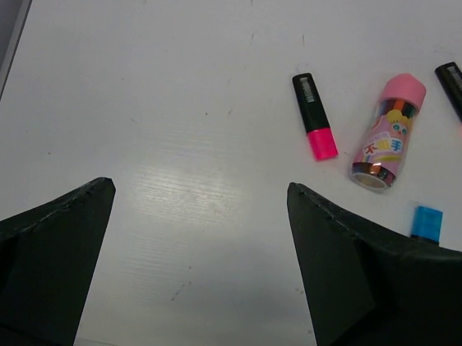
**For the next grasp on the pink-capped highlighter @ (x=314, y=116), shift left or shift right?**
Right

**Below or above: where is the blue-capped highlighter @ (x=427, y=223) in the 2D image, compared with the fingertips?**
Below

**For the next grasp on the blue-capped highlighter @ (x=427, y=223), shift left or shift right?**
Right

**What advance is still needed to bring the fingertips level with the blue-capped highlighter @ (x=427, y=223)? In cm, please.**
Approx. 7.5 cm

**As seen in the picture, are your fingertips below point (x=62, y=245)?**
No

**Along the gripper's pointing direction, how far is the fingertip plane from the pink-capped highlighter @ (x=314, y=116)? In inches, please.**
Approx. 7.2 in

